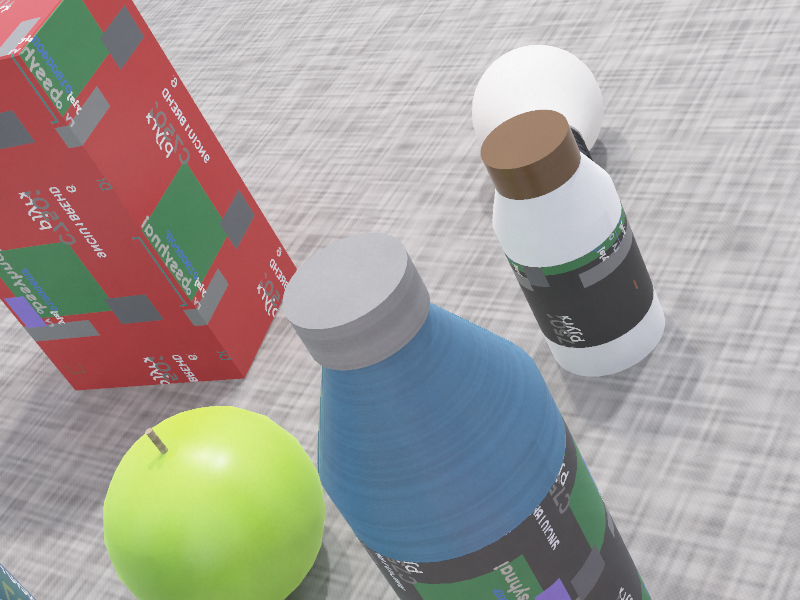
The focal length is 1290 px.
Question: depth of the bottle located at (570,246)
(in cm) A rough figure will do. Write numbers in words.
Answer: forty-two centimetres

Question: How far are the spot at pixel (37,8) and the bottle located at (570,246) from each other? (in cm) A rough figure will do. Write numbers in words.
Answer: twenty-one centimetres

Question: How much farther away does the spot at pixel (694,344) sit than the spot at pixel (567,532)? (in cm) A rough figure will do. Write numbers in words.
Answer: fourteen centimetres

Question: How far do you reckon the spot at pixel (77,540) is from the spot at pixel (679,584)? (in cm) A rough figure will do. Write numbers in words.
Answer: twenty-four centimetres

Question: From where the camera is, is the spot at pixel (77,540) the more distant one compared to the spot at pixel (587,286)?
Answer: yes

Question: Would you say the spot at pixel (679,584) sits under 55 centimetres away from the camera?
Answer: yes

